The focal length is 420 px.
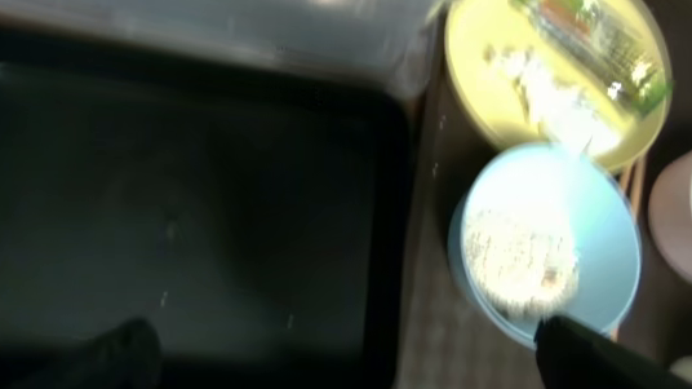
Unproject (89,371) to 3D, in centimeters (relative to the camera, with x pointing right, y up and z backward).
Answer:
(-4.3, -3.0, -7.1)

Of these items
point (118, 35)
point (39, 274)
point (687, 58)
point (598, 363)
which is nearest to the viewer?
point (598, 363)

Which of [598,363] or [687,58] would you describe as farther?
[687,58]

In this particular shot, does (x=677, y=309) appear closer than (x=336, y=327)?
No

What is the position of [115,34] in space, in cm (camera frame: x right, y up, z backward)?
(-14.8, 10.3, -26.6)

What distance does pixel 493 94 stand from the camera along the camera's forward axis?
1.023ft

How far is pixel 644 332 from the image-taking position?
30.1 cm

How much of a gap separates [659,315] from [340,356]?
23.9cm

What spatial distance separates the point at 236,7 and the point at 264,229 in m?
0.137

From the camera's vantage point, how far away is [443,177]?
0.295 metres

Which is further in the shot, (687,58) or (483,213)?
(687,58)

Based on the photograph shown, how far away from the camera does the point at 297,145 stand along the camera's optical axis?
0.278 metres

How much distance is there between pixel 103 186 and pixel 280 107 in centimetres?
11.8

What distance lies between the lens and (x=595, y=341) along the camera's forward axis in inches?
3.03

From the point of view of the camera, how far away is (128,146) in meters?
0.257

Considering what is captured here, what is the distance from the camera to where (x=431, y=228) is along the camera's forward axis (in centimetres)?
28.6

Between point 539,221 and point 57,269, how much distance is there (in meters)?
0.301

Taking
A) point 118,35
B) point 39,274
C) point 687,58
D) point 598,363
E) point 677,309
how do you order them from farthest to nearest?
point 687,58, point 677,309, point 118,35, point 39,274, point 598,363

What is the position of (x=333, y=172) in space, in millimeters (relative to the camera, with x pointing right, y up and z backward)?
(-8, 15, -280)

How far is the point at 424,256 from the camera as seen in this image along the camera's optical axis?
28.2 cm

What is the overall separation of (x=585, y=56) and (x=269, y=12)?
0.245m

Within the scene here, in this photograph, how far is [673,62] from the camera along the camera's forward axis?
1.173ft

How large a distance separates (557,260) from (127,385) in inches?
10.92
